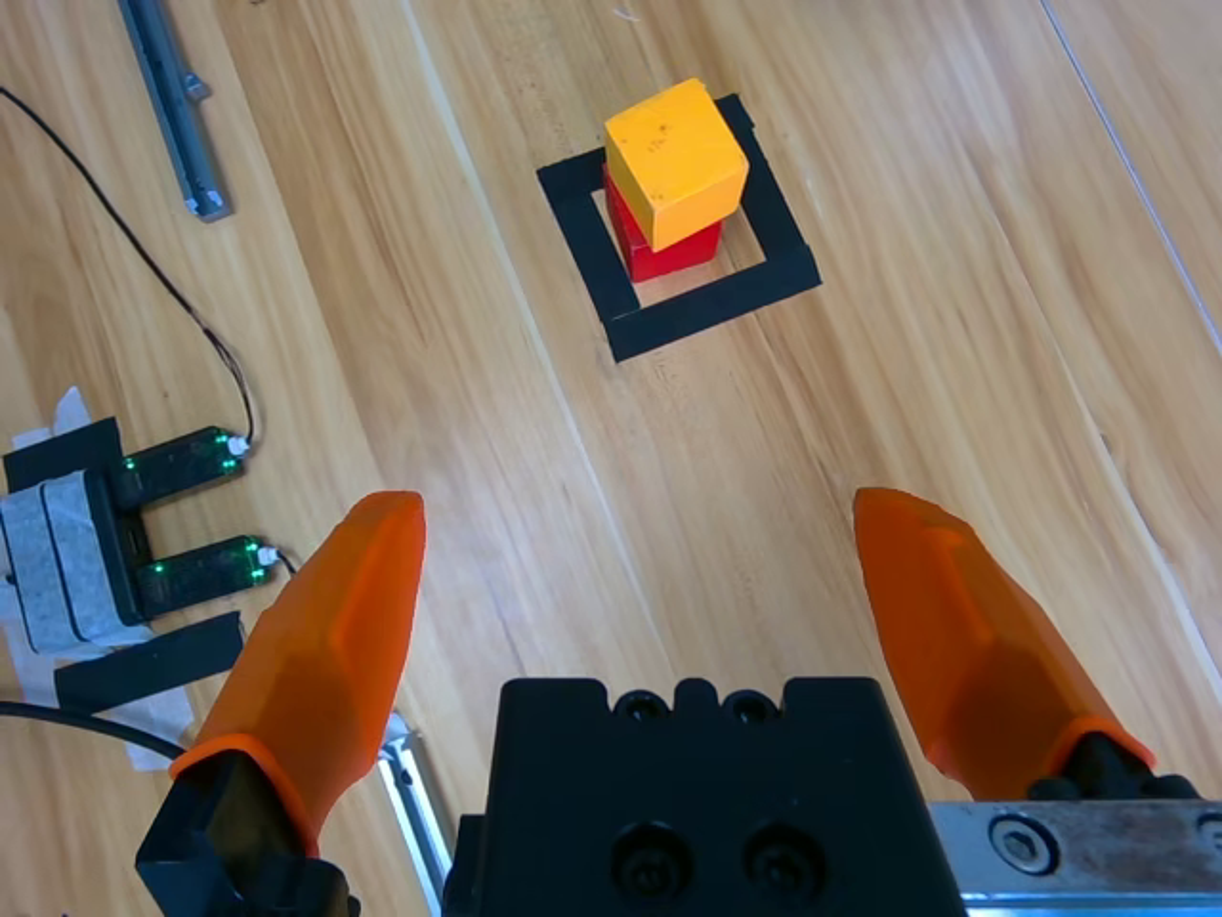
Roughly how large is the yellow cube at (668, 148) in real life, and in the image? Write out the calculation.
True size ≈ 5.1 cm
Endpoints: (642, 101), (709, 224)
Apparent size = √((709 - 642)² + (224 - 101)²) = 140 px
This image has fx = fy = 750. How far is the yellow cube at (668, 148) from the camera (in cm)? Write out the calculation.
Distance from the camera = focal length × true size / apparent size = 750 × 5.1 / 140 = 27.3 cm
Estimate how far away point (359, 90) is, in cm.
36.2
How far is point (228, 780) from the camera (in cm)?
8.0
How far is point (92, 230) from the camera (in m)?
0.36
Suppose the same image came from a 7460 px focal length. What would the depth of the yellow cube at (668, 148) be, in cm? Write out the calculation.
Distance from the camera = focal length × true size / apparent size = 7460 × 5.1 / 140 = 271.8 cm
